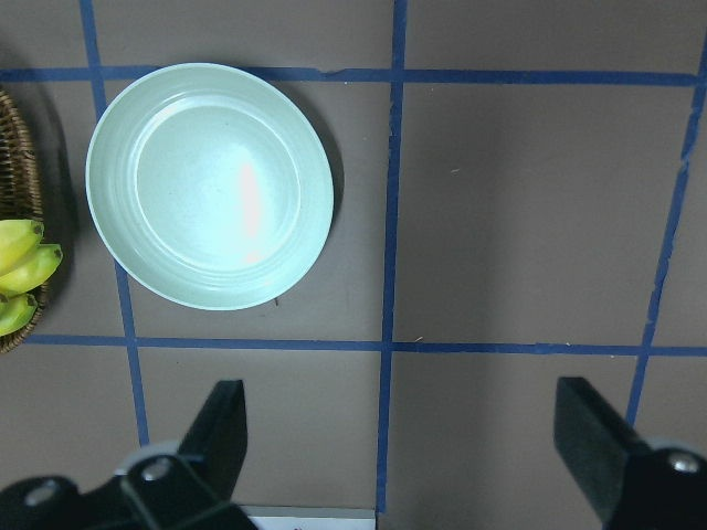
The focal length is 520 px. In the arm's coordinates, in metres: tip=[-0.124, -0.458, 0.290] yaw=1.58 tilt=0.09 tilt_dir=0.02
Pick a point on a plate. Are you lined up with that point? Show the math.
Plate: pixel (211, 186)
Spot straight below the gripper: (383, 208)
Offset right in the image ≈ -0.142 m
Offset up in the image ≈ 0.021 m
Image right, in the arm's axes = (cos(yaw), sin(yaw)) = (cos(1.58), sin(1.58)) = (-0.009, 1.000)
Image up, in the arm's axes = (-sin(yaw), cos(yaw)) = (-1.000, -0.009)
Move = offset right × image right + offset up × image up = -0.142 × (-0.009, 1.000) + 0.021 × (-1.000, -0.009) = (-0.020, -0.142) m
New position = tip + move = (-0.124, -0.458) + (-0.020, -0.142) = (-0.144, -0.600) m
Distance to move = √((-0.020)² + (-0.142)²) = 0.143 m
Lined up (within 0.02 m)? 0.143 ≥ 0.02, so no
